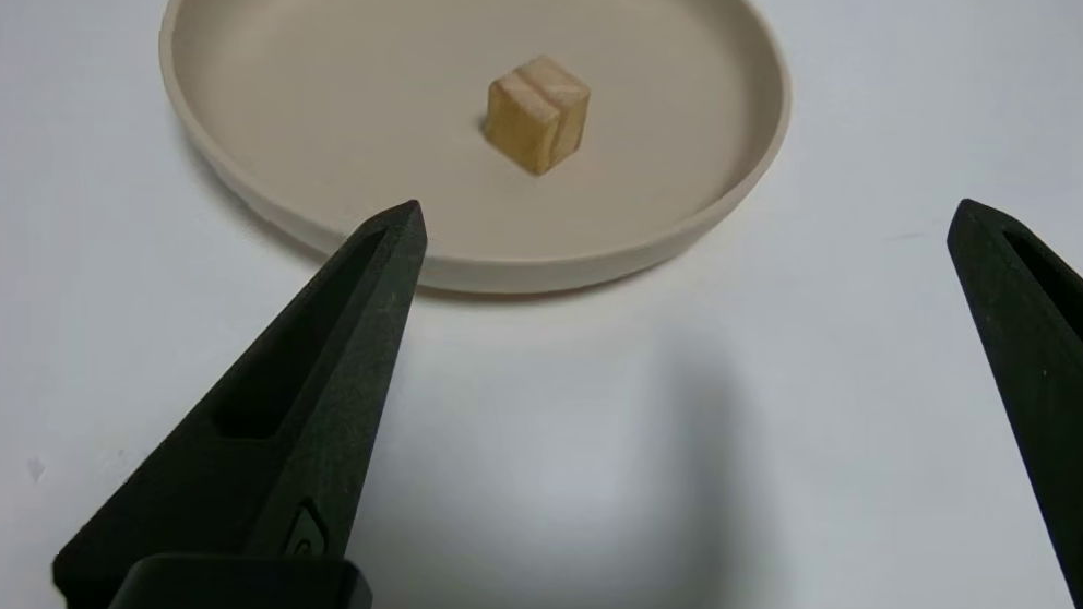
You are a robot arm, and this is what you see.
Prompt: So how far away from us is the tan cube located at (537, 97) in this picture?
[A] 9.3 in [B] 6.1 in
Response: A

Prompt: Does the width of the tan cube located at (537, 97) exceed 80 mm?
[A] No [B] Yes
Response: A

